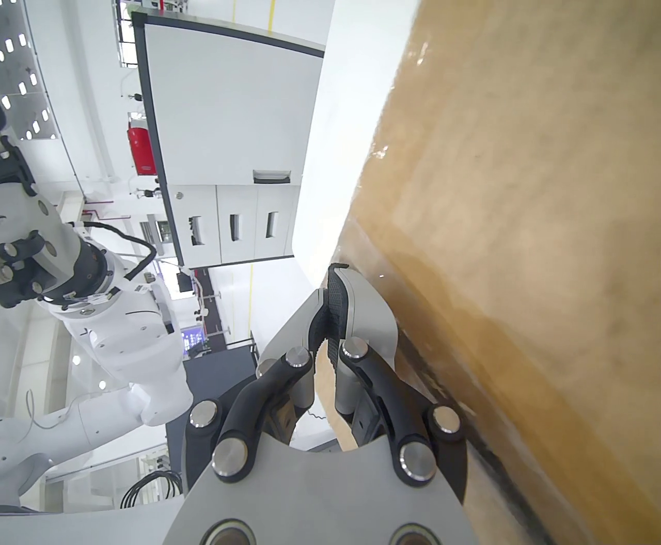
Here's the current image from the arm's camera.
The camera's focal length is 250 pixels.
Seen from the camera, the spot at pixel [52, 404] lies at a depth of 109.9in.
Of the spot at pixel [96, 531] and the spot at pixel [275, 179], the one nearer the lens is the spot at pixel [96, 531].
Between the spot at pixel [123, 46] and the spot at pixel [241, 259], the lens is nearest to the spot at pixel [241, 259].
